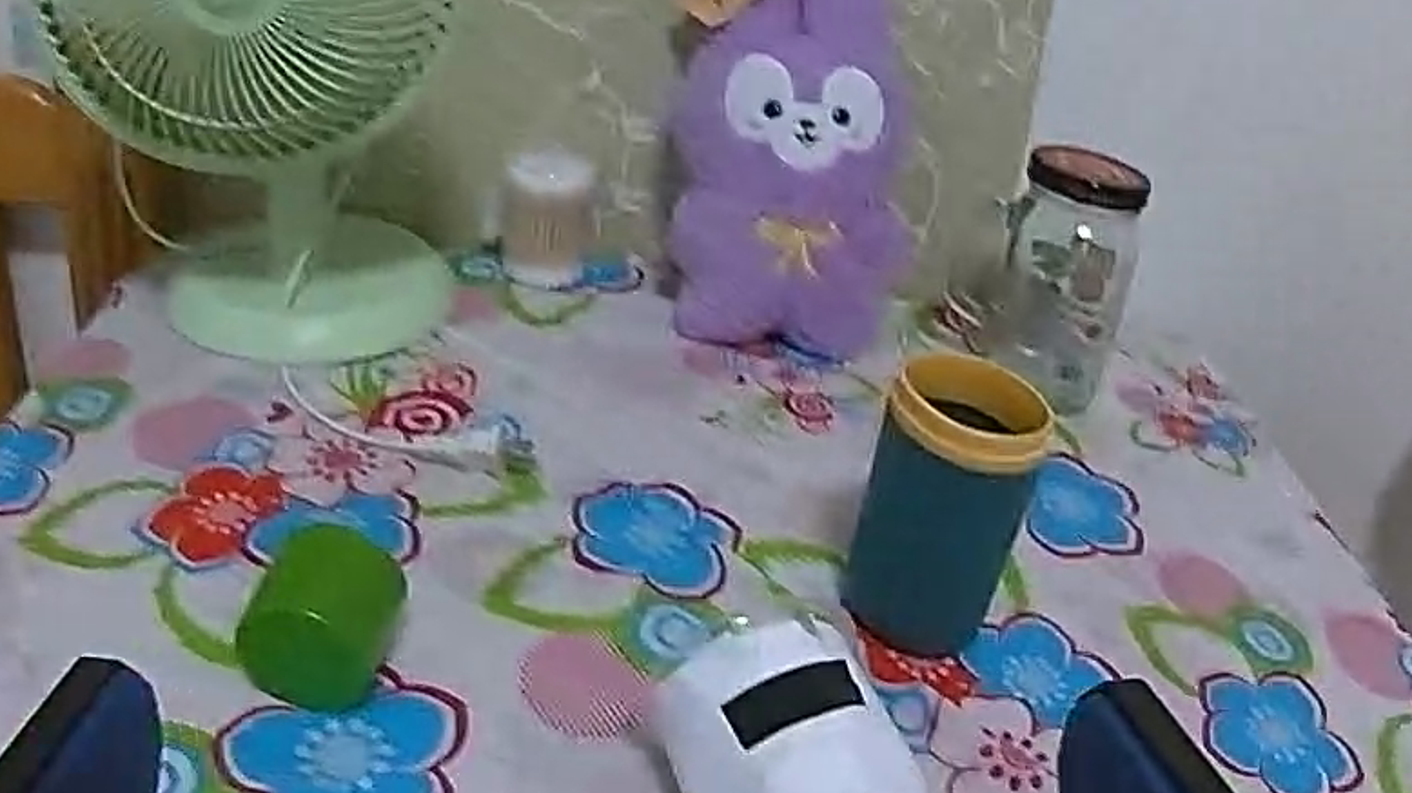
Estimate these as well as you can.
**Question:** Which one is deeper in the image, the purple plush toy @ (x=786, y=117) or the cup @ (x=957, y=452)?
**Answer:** Probably the purple plush toy.

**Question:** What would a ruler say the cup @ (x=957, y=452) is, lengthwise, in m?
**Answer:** Somewhere around 0.119 metres.

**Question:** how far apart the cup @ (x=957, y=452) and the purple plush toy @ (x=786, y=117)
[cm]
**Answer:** My estimate is 28.8 centimetres.

